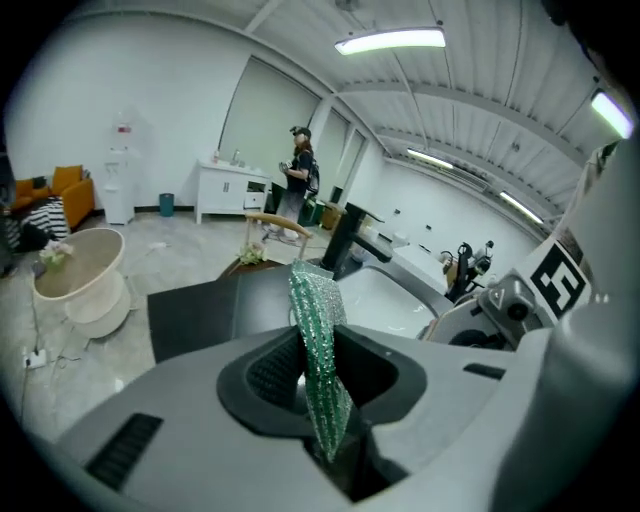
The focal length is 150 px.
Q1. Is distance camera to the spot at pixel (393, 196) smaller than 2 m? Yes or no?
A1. no

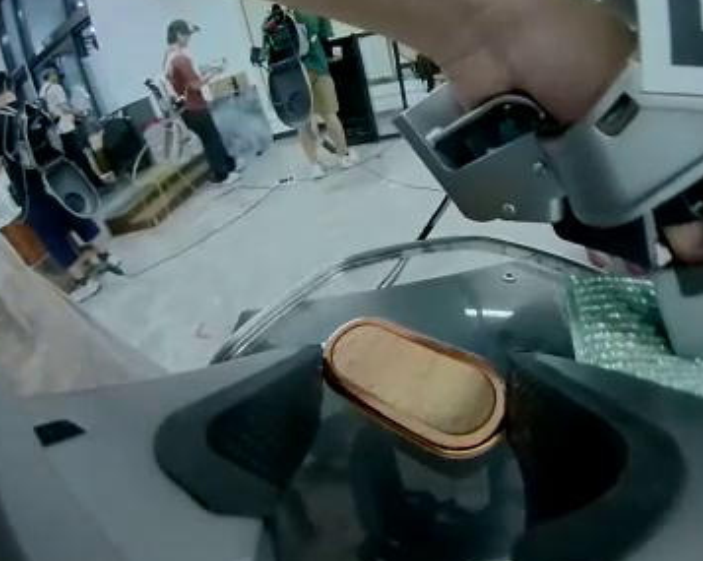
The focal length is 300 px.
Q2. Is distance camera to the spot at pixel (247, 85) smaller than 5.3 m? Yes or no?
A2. yes

